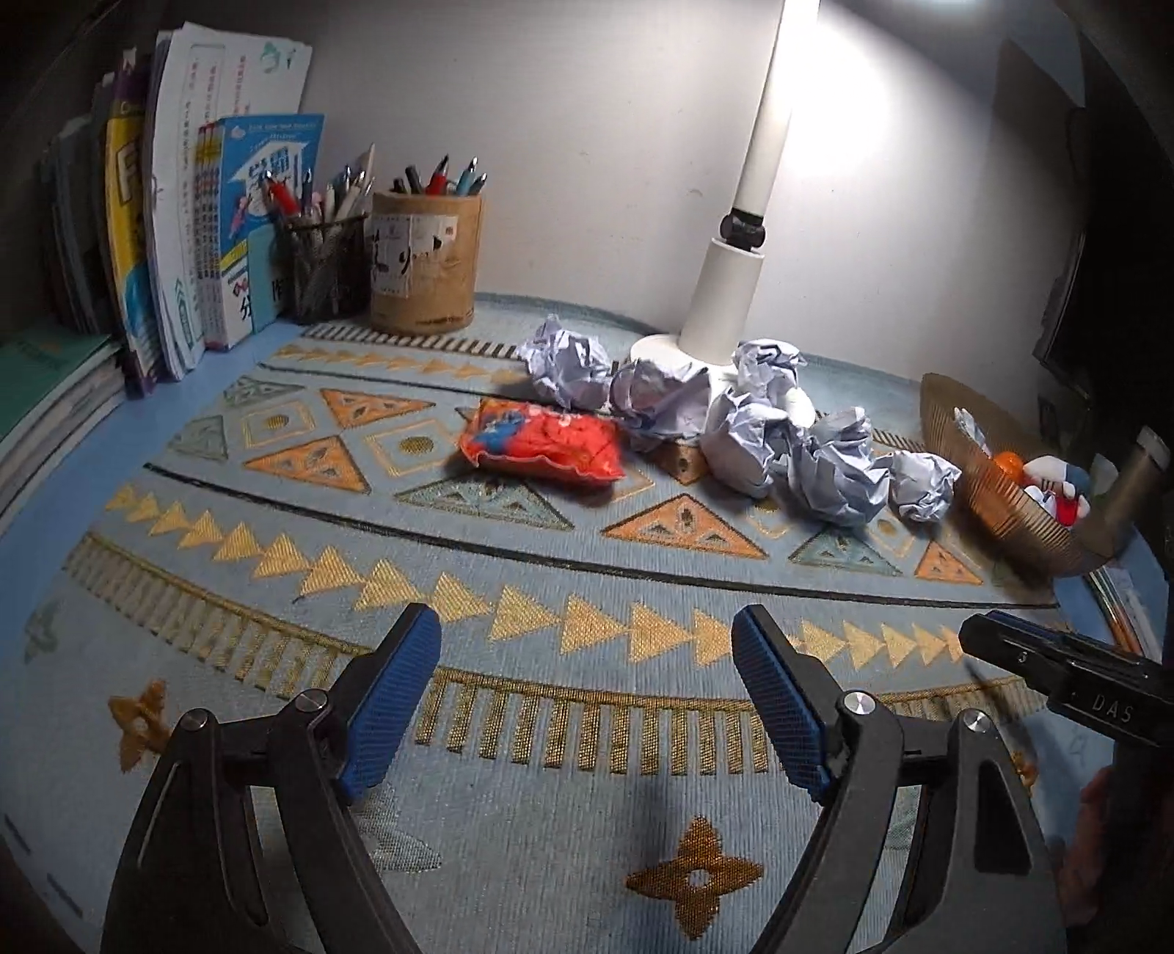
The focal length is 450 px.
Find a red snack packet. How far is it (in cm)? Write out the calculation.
Location: (523, 439)
Edge pixels: (467, 427), (619, 457)
Apparent size = √((619 - 467)² + (457 - 427)²) = 155 px
Physical size ≈ 8.3 cm
Distance = focal length × physical size / apparent size = 450 × 8.3 / 155 = 24.1 cm
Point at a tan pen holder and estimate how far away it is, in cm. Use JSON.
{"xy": [425, 240], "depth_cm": 29.4}
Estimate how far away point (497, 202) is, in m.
0.353
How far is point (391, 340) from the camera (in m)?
0.336
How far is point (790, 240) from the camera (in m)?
0.348
